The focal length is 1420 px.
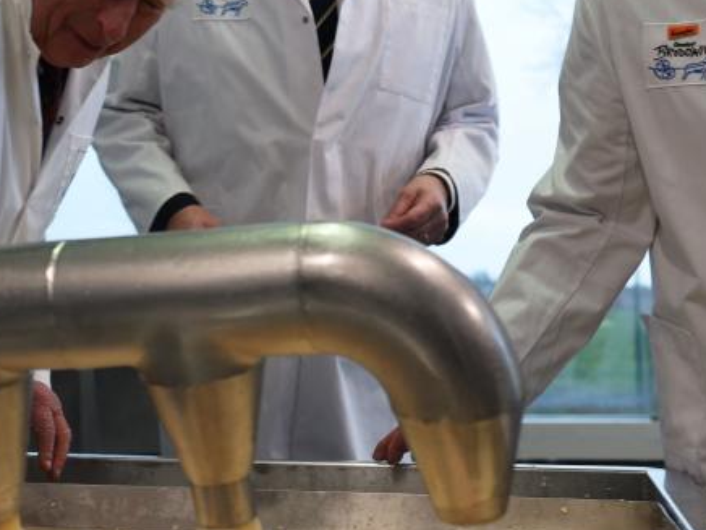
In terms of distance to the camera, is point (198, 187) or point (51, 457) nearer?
point (51, 457)

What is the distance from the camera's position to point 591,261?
1.69 m

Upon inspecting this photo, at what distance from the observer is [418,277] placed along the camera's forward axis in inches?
27.1

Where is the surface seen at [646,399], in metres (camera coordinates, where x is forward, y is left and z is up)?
(4.93, -0.99, -0.45)

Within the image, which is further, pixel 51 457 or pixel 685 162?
pixel 685 162

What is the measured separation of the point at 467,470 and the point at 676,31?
1.00m

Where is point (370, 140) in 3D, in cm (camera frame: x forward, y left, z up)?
(219, -3, 19)

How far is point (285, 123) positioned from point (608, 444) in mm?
2916

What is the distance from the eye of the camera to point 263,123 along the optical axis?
7.25 ft

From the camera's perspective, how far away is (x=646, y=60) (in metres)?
1.62

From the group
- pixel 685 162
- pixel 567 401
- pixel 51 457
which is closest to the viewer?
pixel 51 457

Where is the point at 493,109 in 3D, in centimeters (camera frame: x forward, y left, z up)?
(232, -23, 25)

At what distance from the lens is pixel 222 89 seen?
2.22 metres

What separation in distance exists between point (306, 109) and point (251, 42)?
0.15 metres

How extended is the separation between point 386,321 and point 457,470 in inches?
3.8

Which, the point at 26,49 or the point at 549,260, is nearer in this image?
the point at 26,49

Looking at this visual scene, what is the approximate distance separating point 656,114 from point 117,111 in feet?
3.18

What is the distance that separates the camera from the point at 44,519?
1249 millimetres

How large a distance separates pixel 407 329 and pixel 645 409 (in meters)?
4.36

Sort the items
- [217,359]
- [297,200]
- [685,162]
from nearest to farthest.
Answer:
[217,359]
[685,162]
[297,200]

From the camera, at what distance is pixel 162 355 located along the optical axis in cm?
72

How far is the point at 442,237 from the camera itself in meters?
2.06

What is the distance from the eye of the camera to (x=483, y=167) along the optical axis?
2.20m
